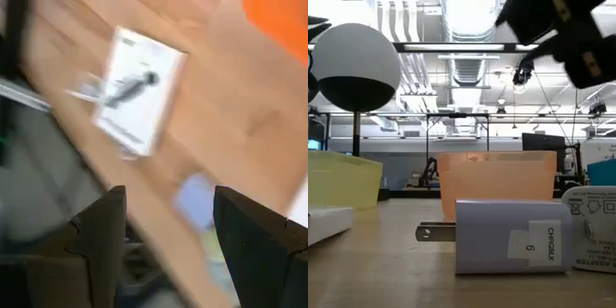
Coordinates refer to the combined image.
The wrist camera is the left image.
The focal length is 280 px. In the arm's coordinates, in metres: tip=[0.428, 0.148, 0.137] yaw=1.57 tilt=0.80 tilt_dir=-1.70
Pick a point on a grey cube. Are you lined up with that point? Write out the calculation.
Grey cube: pixel (194, 198)
Going straight down, the gripper lands at: (302, 143)
Error right in the picture ≈ -0.089 m
Error up in the picture ≈ -0.071 m
Picture right, in the arm's axes = (cos(yaw), sin(yaw)) = (cos(1.57), sin(1.57)) = (0.001, 1.000)
Picture up, in the arm's axes = (-sin(yaw), cos(yaw)) = (-1.000, 0.001)
Move = error right × picture right + error up × picture up = -0.089 × (0.001, 1.000) + (-0.071) × (-1.000, 0.001) = (0.071, -0.089) m
Target = tip + move = (0.428, 0.148) + (0.071, -0.089) = (0.499, 0.059) m
Length of the move = √(0.071² + (-0.089)²) = 0.114 m
Lined up (within 0.02 m)? 0.114 ≥ 0.02, so no
